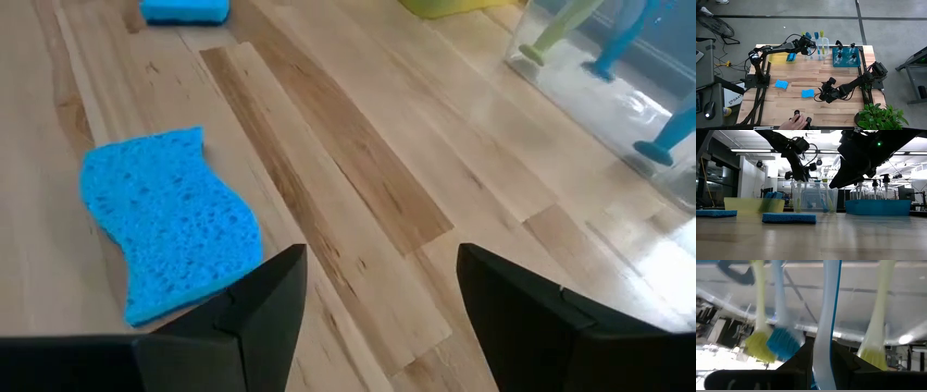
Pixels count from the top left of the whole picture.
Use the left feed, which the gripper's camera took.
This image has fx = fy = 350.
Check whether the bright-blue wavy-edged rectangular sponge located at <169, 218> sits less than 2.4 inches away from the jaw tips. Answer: no
